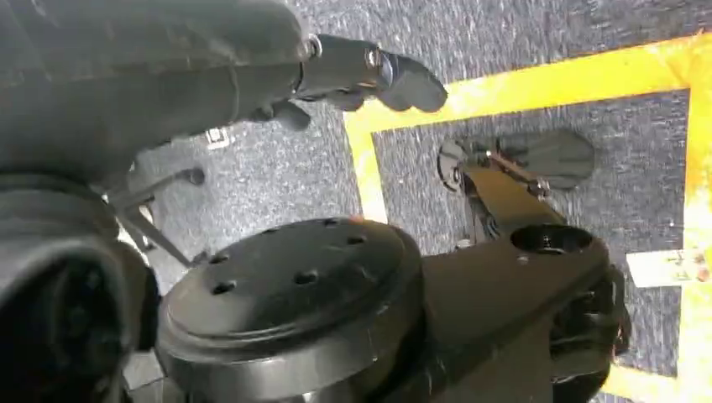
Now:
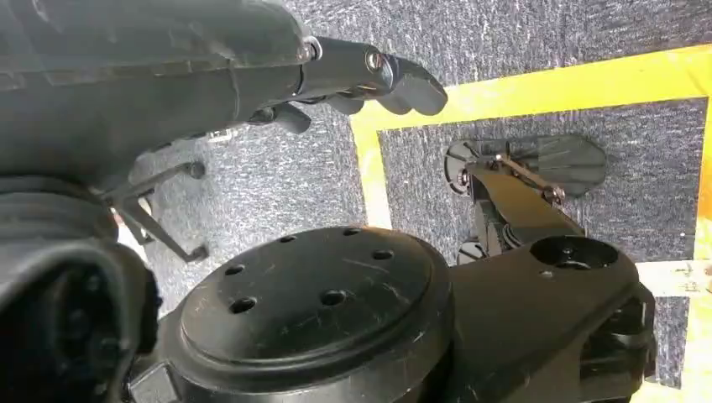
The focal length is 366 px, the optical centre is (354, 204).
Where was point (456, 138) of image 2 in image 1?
[448, 137]
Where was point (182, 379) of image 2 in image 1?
[167, 356]
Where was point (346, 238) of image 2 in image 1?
[325, 227]
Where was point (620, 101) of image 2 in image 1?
[606, 94]
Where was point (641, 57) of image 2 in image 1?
[624, 51]
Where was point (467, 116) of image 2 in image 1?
[457, 114]
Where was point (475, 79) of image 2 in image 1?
[464, 78]
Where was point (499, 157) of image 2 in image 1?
[489, 154]
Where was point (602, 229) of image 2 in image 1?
[593, 222]
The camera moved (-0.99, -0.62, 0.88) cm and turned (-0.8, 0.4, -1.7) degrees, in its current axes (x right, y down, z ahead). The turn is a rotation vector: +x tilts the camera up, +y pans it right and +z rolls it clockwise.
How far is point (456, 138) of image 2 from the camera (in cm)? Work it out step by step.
Match in image 1: (448, 137)
Lens distortion: small
With the camera's turn undone = (448, 137) rotated by (0.8, -0.4, 1.7) degrees = (448, 135)
Shift in x = 448 - 456 = -8 px, too small to triangulate
Depth by eye ≈ 48.0 cm
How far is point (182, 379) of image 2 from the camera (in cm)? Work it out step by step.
Match in image 1: (167, 356)
Lens distortion: small
With the camera's turn undone = (167, 356) rotated by (0.8, -0.4, 1.7) degrees = (160, 345)
Shift in y = 345 - 379 = -34 px
Pixels from centre = 345 - 204 = 141 px
Depth = (focal length * move down - pixels from centre * move ahead) / shift = (366 * (-0.62) - 141 * 0.88) / (-34) = (-226.92 - 124.08) / (-34) = -351 / (-34) = 10.3 cm
